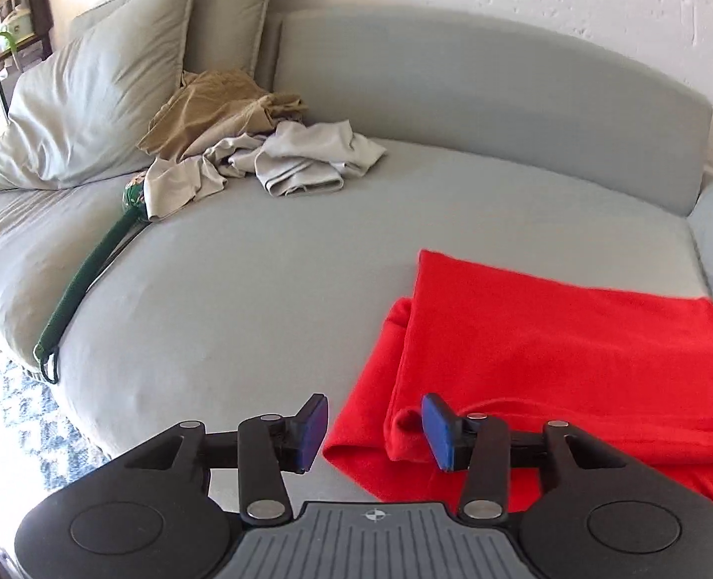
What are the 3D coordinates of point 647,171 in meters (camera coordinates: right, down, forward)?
(0.504, -0.219, 0.474)

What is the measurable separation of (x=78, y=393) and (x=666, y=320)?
0.601 meters

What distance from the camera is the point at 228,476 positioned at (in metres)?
0.196

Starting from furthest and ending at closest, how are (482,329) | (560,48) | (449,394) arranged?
1. (560,48)
2. (482,329)
3. (449,394)

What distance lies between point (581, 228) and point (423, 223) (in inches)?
8.59

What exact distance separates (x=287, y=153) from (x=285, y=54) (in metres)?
0.337

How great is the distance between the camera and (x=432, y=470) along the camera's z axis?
7.38 inches

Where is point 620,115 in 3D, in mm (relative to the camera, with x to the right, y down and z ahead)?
(446, -311, 462)

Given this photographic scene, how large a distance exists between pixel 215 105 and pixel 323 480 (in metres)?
0.622

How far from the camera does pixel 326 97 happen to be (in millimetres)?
639

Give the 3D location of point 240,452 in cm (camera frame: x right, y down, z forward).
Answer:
(-2.7, 3.8, 7.7)

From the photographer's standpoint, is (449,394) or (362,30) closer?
(449,394)

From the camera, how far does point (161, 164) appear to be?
504mm

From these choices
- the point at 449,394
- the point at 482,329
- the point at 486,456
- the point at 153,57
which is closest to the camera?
the point at 486,456

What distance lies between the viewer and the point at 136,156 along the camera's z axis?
555mm

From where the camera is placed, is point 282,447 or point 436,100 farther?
point 436,100

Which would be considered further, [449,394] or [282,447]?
[449,394]

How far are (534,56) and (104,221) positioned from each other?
73.8 centimetres

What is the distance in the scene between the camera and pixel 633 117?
453 mm

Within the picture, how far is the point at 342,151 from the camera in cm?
48.5

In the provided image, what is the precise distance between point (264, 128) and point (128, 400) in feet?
1.401

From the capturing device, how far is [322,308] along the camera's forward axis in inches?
12.50

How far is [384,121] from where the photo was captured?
2.036ft
